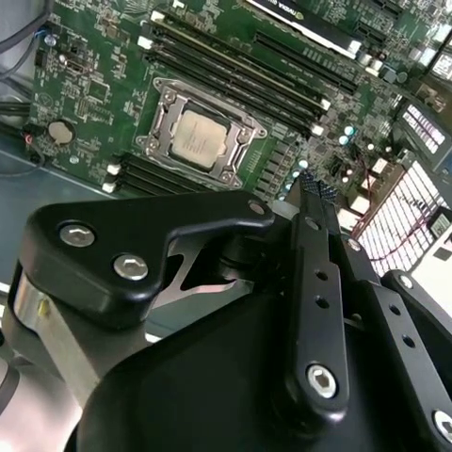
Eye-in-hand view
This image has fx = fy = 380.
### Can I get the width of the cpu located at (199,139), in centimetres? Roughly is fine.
4

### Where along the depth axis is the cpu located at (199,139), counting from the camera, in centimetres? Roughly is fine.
32

